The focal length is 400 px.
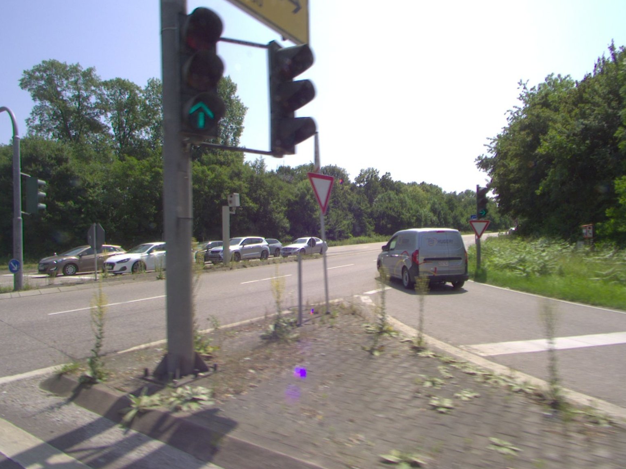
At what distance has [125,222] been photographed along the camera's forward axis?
4039 centimetres

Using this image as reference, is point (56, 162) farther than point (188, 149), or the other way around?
point (56, 162)

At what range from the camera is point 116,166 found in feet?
130

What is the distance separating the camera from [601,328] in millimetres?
6723

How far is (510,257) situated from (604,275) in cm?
588

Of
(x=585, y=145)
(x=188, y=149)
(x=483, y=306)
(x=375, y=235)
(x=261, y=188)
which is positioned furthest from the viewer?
(x=375, y=235)

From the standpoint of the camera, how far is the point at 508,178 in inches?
1266

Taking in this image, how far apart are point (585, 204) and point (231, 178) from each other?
3377cm

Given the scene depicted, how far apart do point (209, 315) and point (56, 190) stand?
36.9 m

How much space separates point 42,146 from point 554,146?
4176 cm

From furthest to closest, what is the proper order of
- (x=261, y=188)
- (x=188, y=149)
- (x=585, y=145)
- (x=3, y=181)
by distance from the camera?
(x=261, y=188) > (x=3, y=181) > (x=585, y=145) > (x=188, y=149)

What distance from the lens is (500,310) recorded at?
8481 millimetres

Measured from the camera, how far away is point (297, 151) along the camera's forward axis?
176 inches

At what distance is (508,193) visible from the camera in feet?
107

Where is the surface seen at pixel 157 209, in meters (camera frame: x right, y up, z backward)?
(-16.03, 2.48, -41.67)

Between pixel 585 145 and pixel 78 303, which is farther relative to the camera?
pixel 585 145

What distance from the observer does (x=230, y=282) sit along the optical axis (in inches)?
546

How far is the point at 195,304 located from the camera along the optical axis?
166 inches

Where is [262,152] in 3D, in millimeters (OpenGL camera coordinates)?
(-549, 849, -4347)

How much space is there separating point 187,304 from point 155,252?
14779 millimetres

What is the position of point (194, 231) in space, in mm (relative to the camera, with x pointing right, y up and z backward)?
(-1228, 27, -4182)

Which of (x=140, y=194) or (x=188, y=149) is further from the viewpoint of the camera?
(x=140, y=194)

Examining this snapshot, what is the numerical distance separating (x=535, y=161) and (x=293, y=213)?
35639 mm
